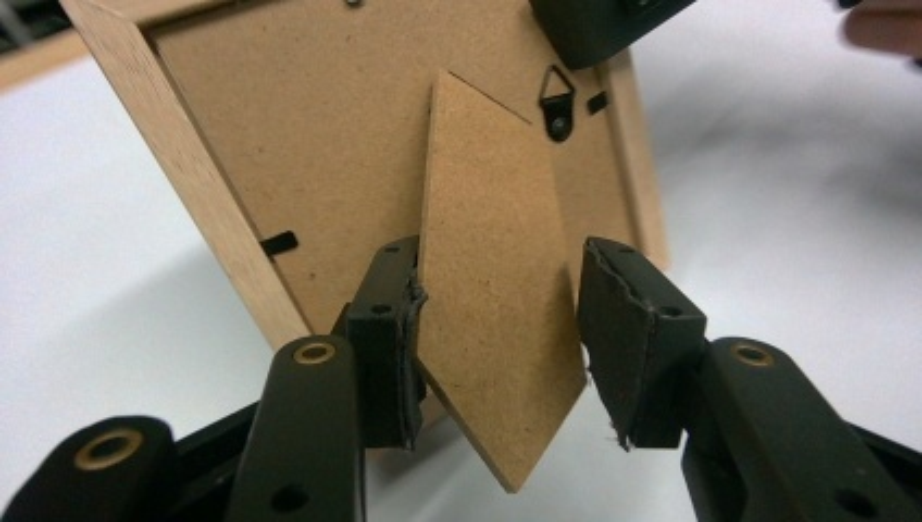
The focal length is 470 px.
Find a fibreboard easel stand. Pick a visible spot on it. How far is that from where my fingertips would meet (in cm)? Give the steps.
Where the fingertips would meet: at (501, 292), depth: about 11.4 cm
Fibreboard easel stand: at (494, 294), depth: about 8.5 cm
Forward = object depth - fingertip depth = 8.5 - 11.4 = -2.9 cm
Right of the fingertips: about -0.4 cm
Down from the fingertips: about -0.2 cm
Straight-line distance = sqrt(forward^2 + right^2 + down^2) = sqrt((-2.9)^2 + (-0.4)^2 + (-0.2)^2) = 2.9 cm
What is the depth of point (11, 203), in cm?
21.4
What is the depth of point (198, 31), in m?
0.086
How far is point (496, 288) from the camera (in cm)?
8.6
